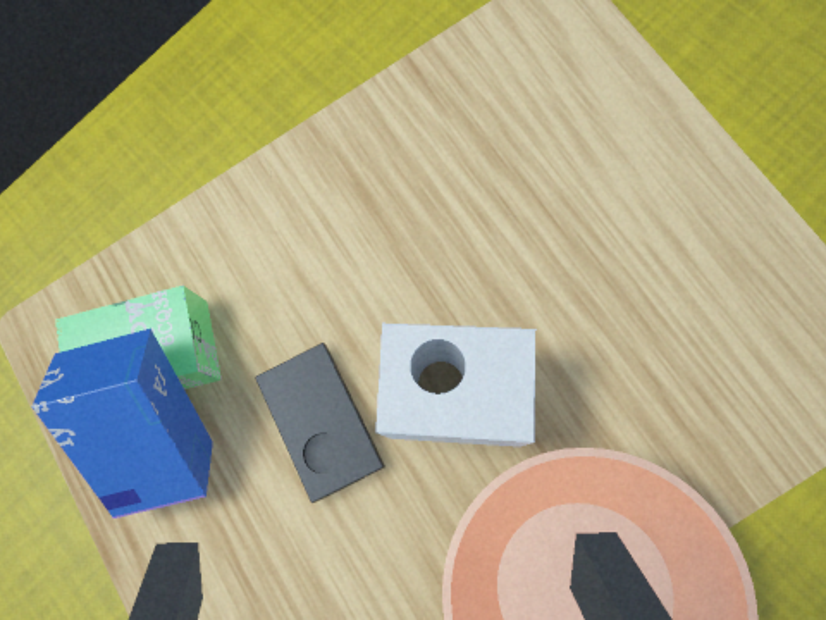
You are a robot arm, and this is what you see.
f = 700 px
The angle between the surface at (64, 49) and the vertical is 0 deg.
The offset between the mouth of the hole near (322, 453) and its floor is 0.5 cm.
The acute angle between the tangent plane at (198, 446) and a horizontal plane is 90 deg.
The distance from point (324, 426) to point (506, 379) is 10.6 cm.
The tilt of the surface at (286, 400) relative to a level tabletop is 0 deg.
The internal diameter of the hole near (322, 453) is 2.0 cm.
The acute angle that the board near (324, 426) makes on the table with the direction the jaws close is 65 deg.
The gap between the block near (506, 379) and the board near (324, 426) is 0.9 cm.
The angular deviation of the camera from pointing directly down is 13 deg.
